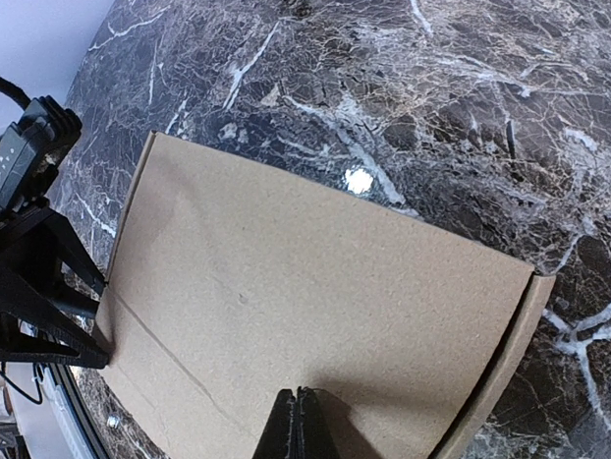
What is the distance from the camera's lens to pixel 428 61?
140 mm

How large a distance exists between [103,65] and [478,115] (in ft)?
1.548

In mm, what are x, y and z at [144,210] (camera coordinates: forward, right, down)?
(153, -79, -9)

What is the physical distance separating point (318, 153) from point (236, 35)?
13.1 cm

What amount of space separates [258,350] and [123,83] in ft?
1.150

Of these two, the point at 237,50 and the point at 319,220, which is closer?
the point at 319,220

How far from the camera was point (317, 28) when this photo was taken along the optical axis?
17.9cm

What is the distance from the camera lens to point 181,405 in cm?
12.4

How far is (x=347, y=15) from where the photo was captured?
0.553ft

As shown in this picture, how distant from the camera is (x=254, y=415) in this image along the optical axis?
4.11 inches

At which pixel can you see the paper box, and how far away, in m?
(305, 280), 0.100 m

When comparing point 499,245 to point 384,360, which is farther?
point 499,245

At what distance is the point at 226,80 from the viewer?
0.215 m

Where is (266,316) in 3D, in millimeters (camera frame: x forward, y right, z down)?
(107, -13, 28)

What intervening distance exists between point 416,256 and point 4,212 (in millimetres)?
192

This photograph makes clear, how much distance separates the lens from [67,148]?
0.135 meters

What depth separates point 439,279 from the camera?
8.0 centimetres

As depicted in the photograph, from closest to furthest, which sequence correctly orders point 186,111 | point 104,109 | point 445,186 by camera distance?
point 445,186 → point 186,111 → point 104,109
